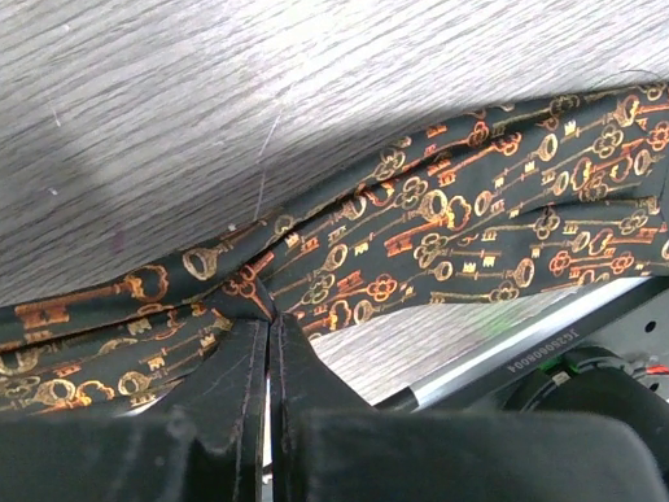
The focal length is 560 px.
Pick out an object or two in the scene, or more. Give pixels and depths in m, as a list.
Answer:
- cloth (453, 221): 0.195 m

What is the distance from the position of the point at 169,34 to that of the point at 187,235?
58 mm

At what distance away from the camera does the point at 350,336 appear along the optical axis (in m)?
0.210

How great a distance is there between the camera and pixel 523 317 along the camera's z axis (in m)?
0.241

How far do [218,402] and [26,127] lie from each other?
0.101m

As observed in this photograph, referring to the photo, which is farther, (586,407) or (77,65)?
(586,407)

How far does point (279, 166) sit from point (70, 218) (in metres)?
0.063

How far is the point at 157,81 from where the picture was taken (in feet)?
0.487

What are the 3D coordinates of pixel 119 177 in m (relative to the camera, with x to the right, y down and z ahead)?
(-0.061, -0.021, 0.154)

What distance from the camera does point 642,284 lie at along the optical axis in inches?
10.27

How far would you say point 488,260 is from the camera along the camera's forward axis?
209 millimetres

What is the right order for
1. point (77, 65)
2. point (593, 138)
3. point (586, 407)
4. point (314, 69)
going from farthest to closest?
point (586, 407)
point (593, 138)
point (314, 69)
point (77, 65)

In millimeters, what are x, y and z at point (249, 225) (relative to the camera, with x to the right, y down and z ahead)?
(-27, -8, 173)

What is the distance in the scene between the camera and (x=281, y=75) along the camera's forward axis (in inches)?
6.35

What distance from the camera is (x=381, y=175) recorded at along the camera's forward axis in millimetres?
180

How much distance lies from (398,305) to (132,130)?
0.108m

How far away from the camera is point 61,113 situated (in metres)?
0.142

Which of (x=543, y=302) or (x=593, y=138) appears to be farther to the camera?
(x=543, y=302)
